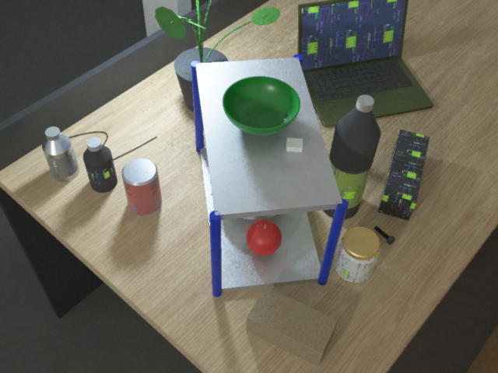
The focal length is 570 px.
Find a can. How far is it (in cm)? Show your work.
Location: (142, 186)
Endpoints: (137, 158), (148, 213)
Span in the image = √((148 - 137)² + (213 - 158)²) = 56 px
Real span ≈ 12.3 cm
Depth = focal length · real span / span in the image = 570 · 12.3 / 56 = 125.2 cm
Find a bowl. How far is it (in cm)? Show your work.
Location: (261, 105)
Endpoints: (222, 105), (299, 105)
Span in the image = 299 - 222 = 77 px
Real span ≈ 14.2 cm
Depth = focal length · real span / span in the image = 570 · 14.2 / 77 = 105.1 cm
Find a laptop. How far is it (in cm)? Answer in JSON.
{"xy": [357, 57], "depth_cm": 156.3}
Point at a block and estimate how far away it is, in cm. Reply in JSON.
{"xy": [294, 144], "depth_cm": 101.9}
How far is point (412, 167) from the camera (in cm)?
126.3
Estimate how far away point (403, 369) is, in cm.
177.8
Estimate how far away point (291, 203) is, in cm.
95.0
